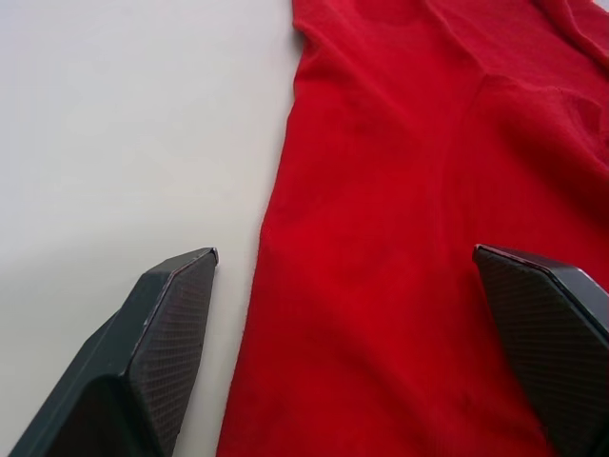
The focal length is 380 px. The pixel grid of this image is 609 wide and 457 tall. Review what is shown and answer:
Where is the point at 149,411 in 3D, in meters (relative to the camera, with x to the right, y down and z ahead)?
(-0.025, 0.030, 0.060)

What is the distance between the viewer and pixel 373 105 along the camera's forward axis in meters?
0.134

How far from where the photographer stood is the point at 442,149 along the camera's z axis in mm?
130

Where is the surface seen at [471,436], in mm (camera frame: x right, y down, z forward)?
(34, 43, 76)

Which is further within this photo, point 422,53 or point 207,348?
point 422,53

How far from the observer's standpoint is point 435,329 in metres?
0.091

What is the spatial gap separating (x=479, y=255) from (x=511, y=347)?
0.023 meters

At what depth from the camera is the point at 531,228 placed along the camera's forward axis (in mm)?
113

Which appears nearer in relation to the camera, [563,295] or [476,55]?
[563,295]

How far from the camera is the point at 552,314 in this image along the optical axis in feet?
0.223

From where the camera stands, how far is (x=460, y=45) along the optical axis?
164 millimetres

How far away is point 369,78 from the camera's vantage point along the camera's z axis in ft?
0.468

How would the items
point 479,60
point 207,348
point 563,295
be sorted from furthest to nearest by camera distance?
point 479,60 > point 207,348 > point 563,295

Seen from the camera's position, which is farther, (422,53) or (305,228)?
(422,53)

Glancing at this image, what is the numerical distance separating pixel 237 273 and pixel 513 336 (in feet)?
0.231

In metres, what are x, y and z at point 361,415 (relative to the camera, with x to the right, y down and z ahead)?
(0.012, 0.039, 0.077)

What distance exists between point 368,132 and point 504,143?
48 millimetres

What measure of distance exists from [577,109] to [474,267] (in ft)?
0.288

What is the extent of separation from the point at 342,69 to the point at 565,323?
0.380ft

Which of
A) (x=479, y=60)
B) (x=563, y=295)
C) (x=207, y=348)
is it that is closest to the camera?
(x=563, y=295)

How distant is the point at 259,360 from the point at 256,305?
0.013 meters

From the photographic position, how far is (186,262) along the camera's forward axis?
79mm

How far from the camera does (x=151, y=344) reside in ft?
0.200
